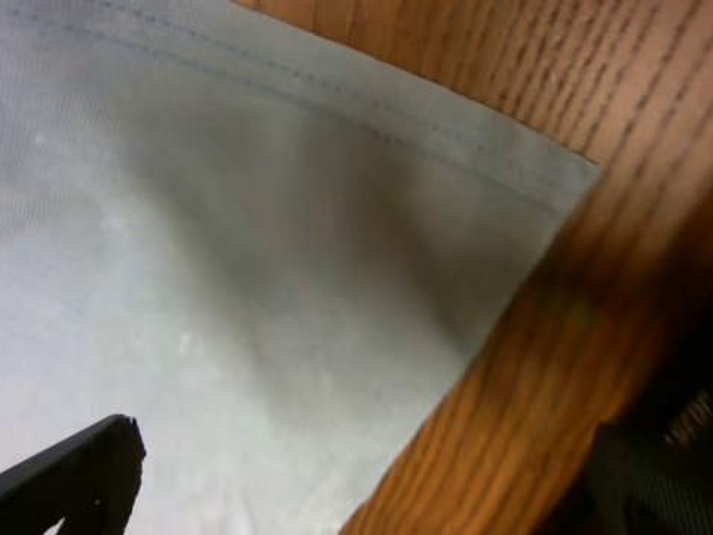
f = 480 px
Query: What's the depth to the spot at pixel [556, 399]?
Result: 15.5cm
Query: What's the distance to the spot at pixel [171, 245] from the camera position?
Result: 13.1cm
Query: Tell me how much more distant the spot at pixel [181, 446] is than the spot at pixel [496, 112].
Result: 5.8cm
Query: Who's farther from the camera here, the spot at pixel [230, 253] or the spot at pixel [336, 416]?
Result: the spot at pixel [336, 416]
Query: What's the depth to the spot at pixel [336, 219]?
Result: 12.7cm
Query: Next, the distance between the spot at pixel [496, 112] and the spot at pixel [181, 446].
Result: 14.9cm
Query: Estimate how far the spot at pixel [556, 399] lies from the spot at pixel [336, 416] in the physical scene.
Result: 7.2cm
